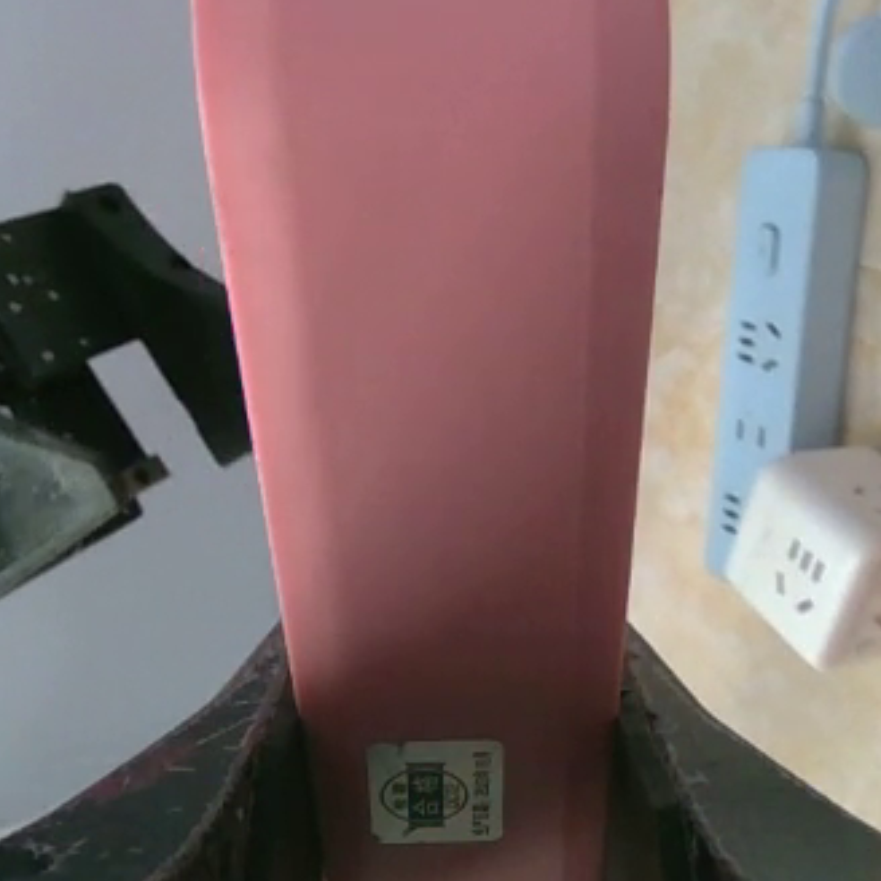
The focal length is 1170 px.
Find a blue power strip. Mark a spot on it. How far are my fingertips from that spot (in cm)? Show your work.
Where the fingertips would meet: pixel (474, 631), depth: about 14.9 cm
Blue power strip: pixel (801, 208), depth: about 42.3 cm
Forward = object depth - fingertip depth = 42.3 - 14.9 = 27.4 cm
Right of the fingertips: about 11.2 cm
Down from the fingertips: about -11.6 cm
Straight-line distance = sqrt(forward^2 + right^2 + down^2) = sqrt(27.4^2 + 11.2^2 + (-11.6)^2) = 31.8 cm
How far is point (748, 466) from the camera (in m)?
0.461
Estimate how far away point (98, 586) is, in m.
0.892
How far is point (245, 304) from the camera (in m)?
0.087
